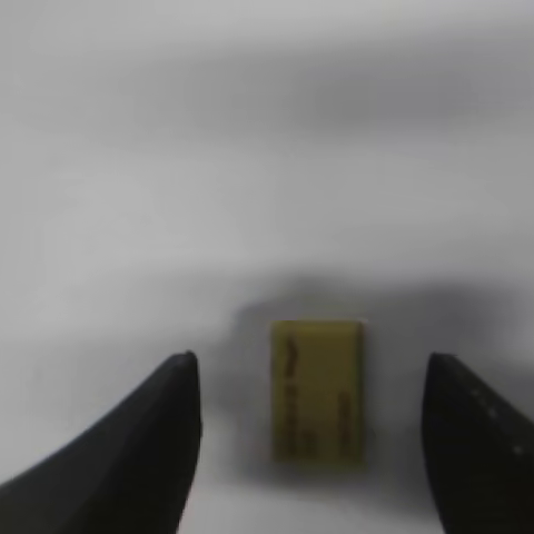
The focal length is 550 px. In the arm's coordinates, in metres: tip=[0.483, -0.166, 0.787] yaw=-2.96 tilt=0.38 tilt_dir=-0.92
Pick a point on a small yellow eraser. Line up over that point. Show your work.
Small yellow eraser: at (317, 388)
Where the gripper would land: (314, 377)
Offset right in the picture ≈ 0.001 m
Offset up in the picture ≈ -0.002 m
Picture right, in the arm's axes = (cos(yaw), sin(yaw)) = (cos(-2.96), sin(-2.96)) = (-0.984, -0.181)
Picture up, in the arm's axes = (-sin(yaw), cos(yaw)) = (0.181, -0.984)
Move = offset right × picture right + offset up × picture up = 0.001 × (-0.984, -0.181) + (-0.002) × (0.181, -0.984) = (-0.001, 0.002) m
Target = tip + move = (0.483, -0.166) + (-0.001, 0.002) = (0.482, -0.164) m
Length of the move = √((-0.001)² + 0.002²) = 0.002 m
Lined up before moving (within 0.02 m)? 0.002 < 0.02, so yes
